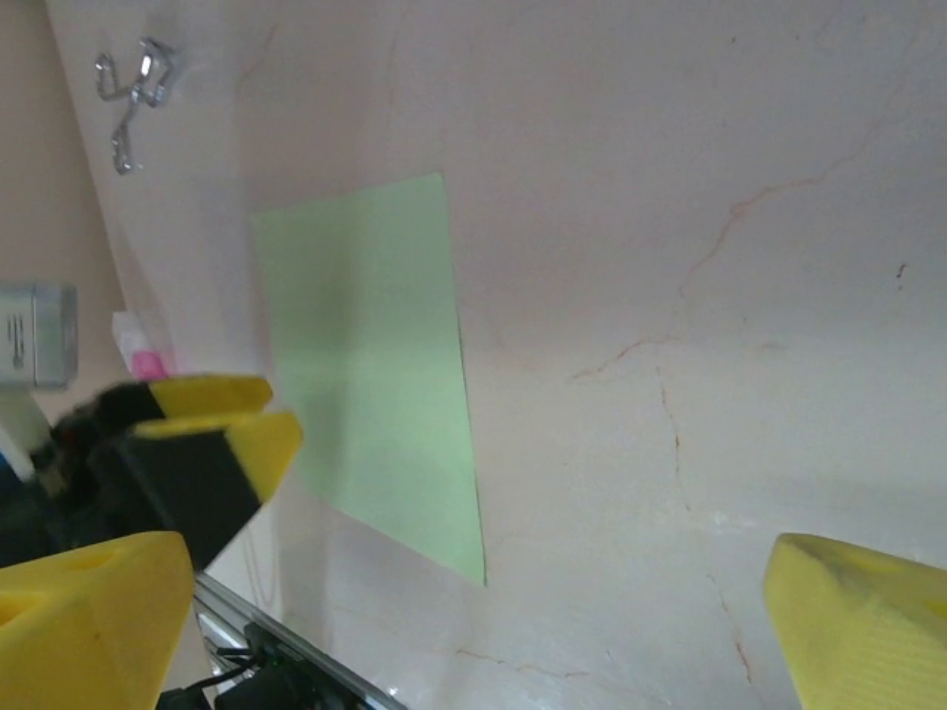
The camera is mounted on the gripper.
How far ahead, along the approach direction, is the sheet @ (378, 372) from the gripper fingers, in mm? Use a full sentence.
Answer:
The remaining forward travel before the fingers are even with the sheet @ (378, 372) is 206 mm.
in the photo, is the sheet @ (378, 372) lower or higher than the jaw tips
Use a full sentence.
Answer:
In the photo, the sheet @ (378, 372) appears higher than the jaw tips.
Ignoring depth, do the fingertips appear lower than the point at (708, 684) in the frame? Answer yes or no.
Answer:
No.
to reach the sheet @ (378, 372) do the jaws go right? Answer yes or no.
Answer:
no
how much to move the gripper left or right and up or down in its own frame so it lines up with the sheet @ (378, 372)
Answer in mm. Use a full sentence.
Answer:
The alignment correction needed for the sheet @ (378, 372) in the gripper's frame is 53 mm left and 77 mm down.
